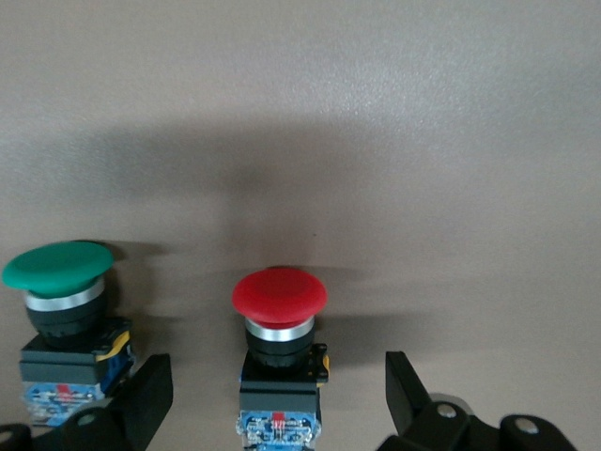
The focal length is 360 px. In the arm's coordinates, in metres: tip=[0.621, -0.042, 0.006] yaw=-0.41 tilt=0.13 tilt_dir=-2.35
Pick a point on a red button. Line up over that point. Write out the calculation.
Red button: pixel (278, 298)
Going straight down, the gripper lands at: (278, 359)
Offset right in the image ≈ 0.002 m
Offset up in the image ≈ 0.033 m
Image right, in the arm's axes = (cos(yaw), sin(yaw)) = (cos(-0.41), sin(-0.41)) = (0.917, -0.399)
Image up, in the arm's axes = (-sin(yaw), cos(yaw)) = (0.399, 0.917)
Move = offset right · image right + offset up · image up = 0.002 · (0.917, -0.399) + 0.033 · (0.399, 0.917) = (0.015, 0.029) m
Target = tip + move = (0.621, -0.042) + (0.015, 0.029) = (0.636, -0.013) m
Distance to move = √(0.015² + 0.029²) = 0.033 m
Lined up to begin with (within 0.02 m)? 0.033 ≥ 0.02, so no
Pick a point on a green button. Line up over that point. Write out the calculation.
Green button: pixel (59, 270)
Going straight down, the gripper lands at: (278, 359)
Offset right in the image ≈ -0.088 m
Offset up in the image ≈ 0.046 m
Image right, in the arm's axes = (cos(yaw), sin(yaw)) = (cos(-0.41), sin(-0.41)) = (0.917, -0.399)
Image up, in the arm's axes = (-sin(yaw), cos(yaw)) = (0.399, 0.917)
Move = offset right · image right + offset up · image up = -0.088 · (0.917, -0.399) + 0.046 · (0.399, 0.917) = (-0.062, 0.077) m
Target = tip + move = (0.621, -0.042) + (-0.062, 0.077) = (0.559, 0.035) m
Distance to move = √((-0.062)² + 0.077²) = 0.099 m
Lined up to begin with (within 0.02 m)? 0.099 ≥ 0.02, so no
